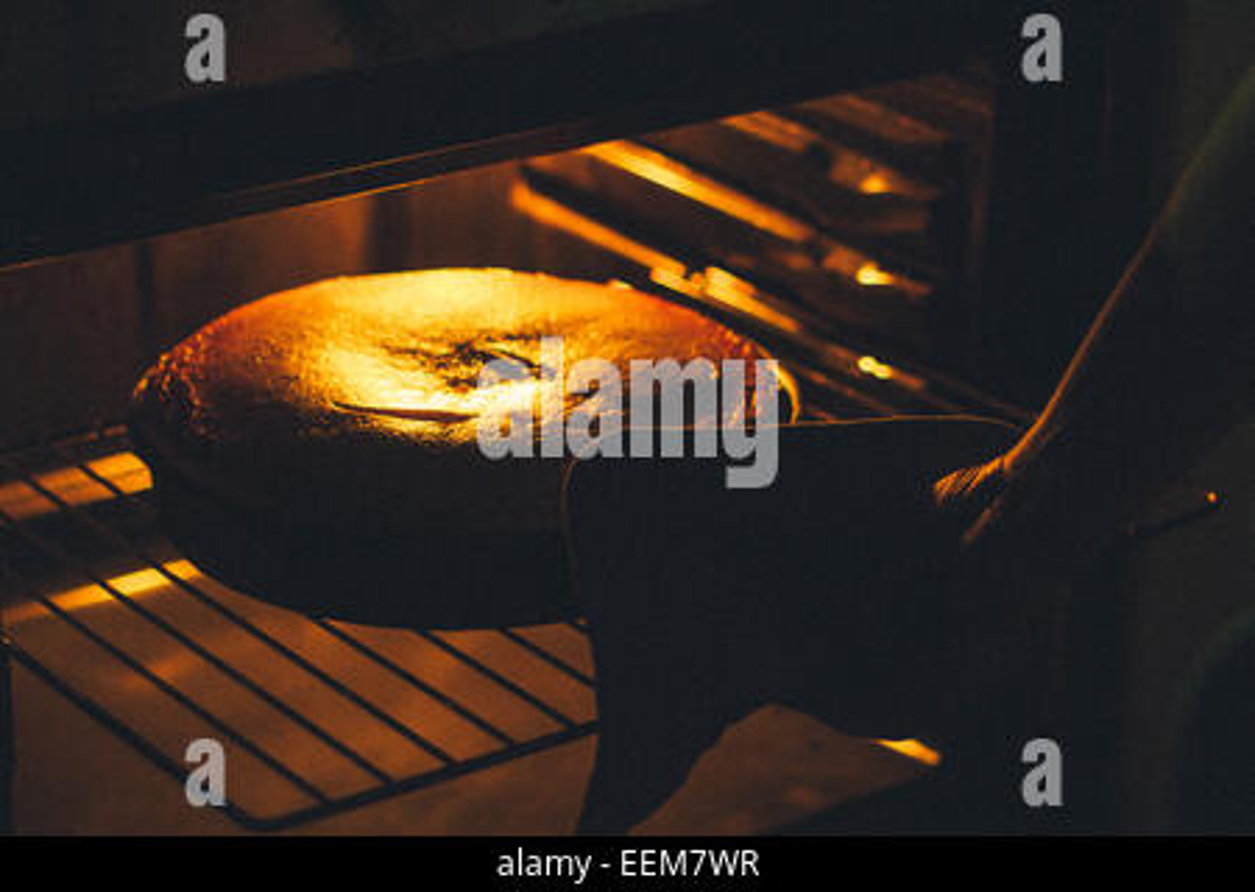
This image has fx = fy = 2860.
Query: longest dimension the round cake
In cm, please.
Result: around 24.8 cm
Query: How far does the round cake lie from the point of view of this shot, in cm?
Result: around 115.3 cm
Query: What is the true 3D distance from the round cake near column 394, row 439 to the oven mitt near column 762, row 597, in cm?
Result: around 21.0 cm
